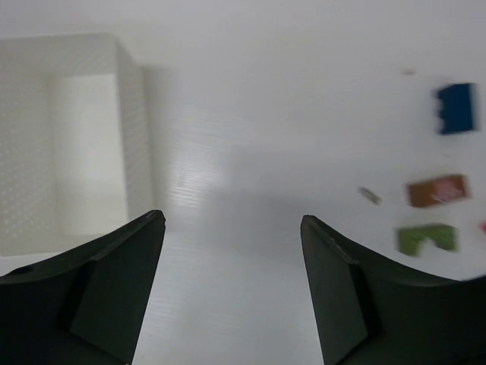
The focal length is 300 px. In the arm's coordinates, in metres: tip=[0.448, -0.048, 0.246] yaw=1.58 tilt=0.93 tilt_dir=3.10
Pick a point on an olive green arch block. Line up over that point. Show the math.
Olive green arch block: pixel (441, 233)
Spot straight below the gripper: (226, 207)
Error right in the picture ≈ 0.260 m
Error up in the picture ≈ -0.029 m
Picture right, in the arm's axes = (cos(yaw), sin(yaw)) = (cos(1.58), sin(1.58)) = (-0.009, 1.000)
Picture up, in the arm's axes = (-sin(yaw), cos(yaw)) = (-1.000, -0.009)
Move = error right × picture right + error up × picture up = 0.260 × (-0.009, 1.000) + (-0.029) × (-1.000, -0.009) = (0.027, 0.260) m
Goal = tip + move = (0.448, -0.048) + (0.027, 0.260) = (0.475, 0.212) m
Distance to move = √(0.027² + 0.260²) = 0.261 m
Lined up already (within 0.02 m)? 0.261 ≥ 0.02, so no
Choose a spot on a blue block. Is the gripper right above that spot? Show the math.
Blue block: pixel (458, 114)
Spot straight below the gripper: (226, 207)
Error right in the picture ≈ 0.281 m
Error up in the picture ≈ 0.116 m
Picture right, in the arm's axes = (cos(yaw), sin(yaw)) = (cos(1.58), sin(1.58)) = (-0.009, 1.000)
Picture up, in the arm's axes = (-sin(yaw), cos(yaw)) = (-1.000, -0.009)
Move = error right × picture right + error up × picture up = 0.281 × (-0.009, 1.000) + 0.116 × (-1.000, -0.009) = (-0.119, 0.280) m
Goal = tip + move = (0.448, -0.048) + (-0.119, 0.280) = (0.329, 0.232) m
Distance to move = √((-0.119)² + 0.280²) = 0.304 m
Lined up (within 0.02 m)? 0.304 ≥ 0.02, so no
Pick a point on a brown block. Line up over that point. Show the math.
Brown block: pixel (444, 189)
Spot straight below the gripper: (226, 207)
Error right in the picture ≈ 0.263 m
Error up in the picture ≈ 0.025 m
Picture right, in the arm's axes = (cos(yaw), sin(yaw)) = (cos(1.58), sin(1.58)) = (-0.009, 1.000)
Picture up, in the arm's axes = (-sin(yaw), cos(yaw)) = (-1.000, -0.009)
Move = error right × picture right + error up × picture up = 0.263 × (-0.009, 1.000) + 0.025 × (-1.000, -0.009) = (-0.027, 0.263) m
Goal = tip + move = (0.448, -0.048) + (-0.027, 0.263) = (0.421, 0.215) m
Distance to move = √((-0.027)² + 0.263²) = 0.264 m
Lined up already (within 0.02 m)? 0.264 ≥ 0.02, so no
